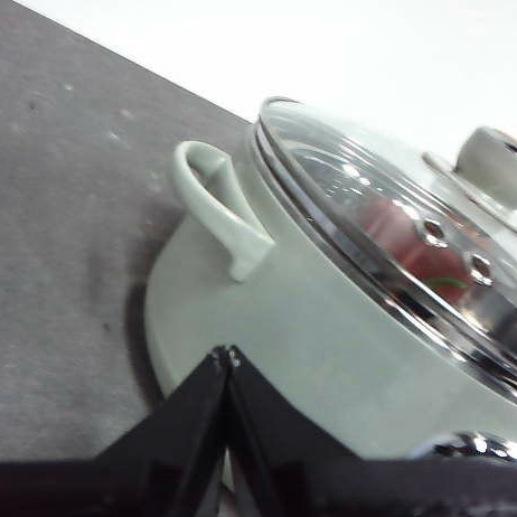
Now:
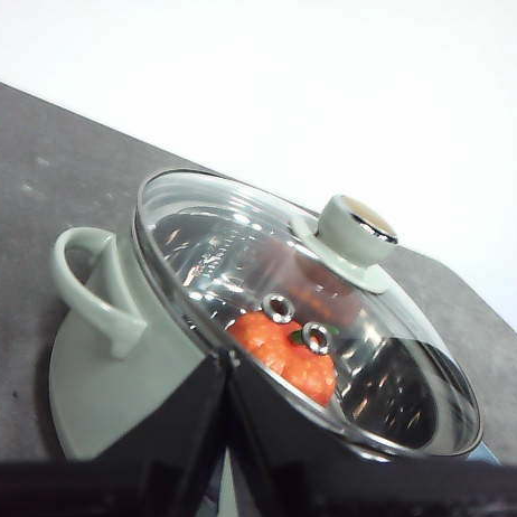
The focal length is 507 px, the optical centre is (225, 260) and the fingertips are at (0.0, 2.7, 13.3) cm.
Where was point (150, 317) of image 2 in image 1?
[277, 234]
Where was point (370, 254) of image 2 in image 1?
out of view
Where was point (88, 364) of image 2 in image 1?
[198, 289]
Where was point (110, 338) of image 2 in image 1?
[232, 254]
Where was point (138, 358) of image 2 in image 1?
[260, 281]
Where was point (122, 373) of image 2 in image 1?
[240, 298]
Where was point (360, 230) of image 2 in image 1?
[516, 160]
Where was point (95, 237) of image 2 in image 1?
[211, 156]
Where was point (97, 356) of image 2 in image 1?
[208, 280]
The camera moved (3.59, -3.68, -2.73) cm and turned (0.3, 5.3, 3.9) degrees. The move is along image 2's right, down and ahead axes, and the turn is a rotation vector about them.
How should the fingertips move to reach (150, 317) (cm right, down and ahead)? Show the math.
In image 1: (277, 234)
Lens distortion: small
Corrected for the turn = (277, 234) rotated by (-0.3, -5.3, -3.9) degrees = (228, 235)
Shift in y = 235 - 317 = -82 px
Pixels from centre = 235 - 260 = -25 px
Depth = (focal length * move down - pixels from centre * move ahead) / shift = (507 * (-3.68) - (-25) * (-2.73)) / (-82) = (-1865.76 - 68.25) / (-82) = -1934.01 / (-82) = 23.6 cm
Right of the camera = (x - centre x) * depth / focal length = (150 - 225) * 23.6 / 507 = -3.5 cm
Down from the camera = (y - centre y) * depth / focal length = (317 - 260) * 23.6 / 507 = 2.7 cm
Offset = (right, down, depth) - fingertips = (-3.5, 2.7, 23.6) - (0.0, 2.7, 13.3) = (-3.5, 0.0, 10.3) cm
Is that point where the fingertips would close? no
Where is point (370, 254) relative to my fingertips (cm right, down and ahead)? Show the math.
In image 1: out of view, so can't triangulate
Depth: about 27.8 cm
Right of the camera = (x - centre x) * depth / focal length = (370 - 225) * 27.8 / 507 = 8.0 cm
Down from the camera = (y - centre y) * depth / focal length = (254 - 260) * 27.8 / 507 = -0.3 cm
Offset = (right, down, depth) - fingertips = (8.0, -0.3, 27.8) - (0.0, 2.7, 13.3) = (8.0, -3.0, 14.5) cm
Is that point where the fingertips would close? no
